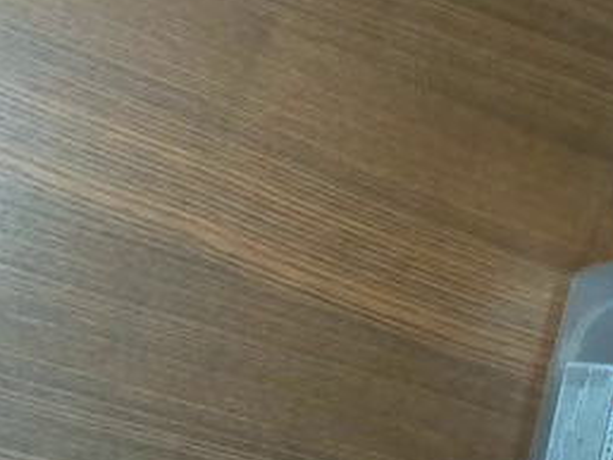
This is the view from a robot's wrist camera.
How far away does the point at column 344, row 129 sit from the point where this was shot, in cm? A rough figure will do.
around 33 cm
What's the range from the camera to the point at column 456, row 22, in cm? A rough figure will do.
around 34 cm
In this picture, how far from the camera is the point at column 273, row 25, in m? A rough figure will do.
around 0.33 m
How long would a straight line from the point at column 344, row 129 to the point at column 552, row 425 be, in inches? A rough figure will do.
around 6 in
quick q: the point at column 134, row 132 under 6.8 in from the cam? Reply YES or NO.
NO
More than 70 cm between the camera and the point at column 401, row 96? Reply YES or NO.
NO
